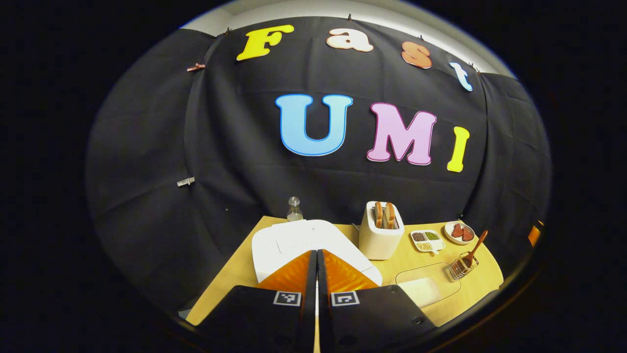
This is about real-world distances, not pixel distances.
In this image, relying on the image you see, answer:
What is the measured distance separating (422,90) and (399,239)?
0.75 m

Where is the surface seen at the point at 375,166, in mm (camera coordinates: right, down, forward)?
(265, -69, 637)

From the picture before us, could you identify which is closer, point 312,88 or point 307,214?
point 312,88

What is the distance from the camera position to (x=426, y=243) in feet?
1.52

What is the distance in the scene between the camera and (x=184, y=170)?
1.903 feet

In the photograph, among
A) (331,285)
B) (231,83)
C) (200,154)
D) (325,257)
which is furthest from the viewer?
(200,154)

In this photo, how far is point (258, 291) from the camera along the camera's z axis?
62 mm

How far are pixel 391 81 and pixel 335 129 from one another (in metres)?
0.38

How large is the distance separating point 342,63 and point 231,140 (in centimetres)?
64.3

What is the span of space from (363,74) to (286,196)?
28.48 inches

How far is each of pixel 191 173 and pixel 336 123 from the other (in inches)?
29.55

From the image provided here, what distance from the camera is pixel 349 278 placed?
8.9cm

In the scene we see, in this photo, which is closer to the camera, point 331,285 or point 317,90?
point 331,285

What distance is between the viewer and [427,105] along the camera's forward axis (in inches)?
20.27

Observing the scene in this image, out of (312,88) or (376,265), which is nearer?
(376,265)

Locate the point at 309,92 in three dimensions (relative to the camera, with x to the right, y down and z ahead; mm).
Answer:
(-19, -424, 569)

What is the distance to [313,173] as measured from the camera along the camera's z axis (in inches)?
26.19

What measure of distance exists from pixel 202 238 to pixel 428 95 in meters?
1.47

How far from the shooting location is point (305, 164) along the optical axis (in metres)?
0.66

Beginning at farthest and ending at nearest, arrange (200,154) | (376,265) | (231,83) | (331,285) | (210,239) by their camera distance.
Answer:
1. (210,239)
2. (200,154)
3. (231,83)
4. (376,265)
5. (331,285)

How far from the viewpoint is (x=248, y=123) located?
613 millimetres

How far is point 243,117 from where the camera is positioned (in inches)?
23.69

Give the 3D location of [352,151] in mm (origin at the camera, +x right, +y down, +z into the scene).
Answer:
(161, -136, 629)
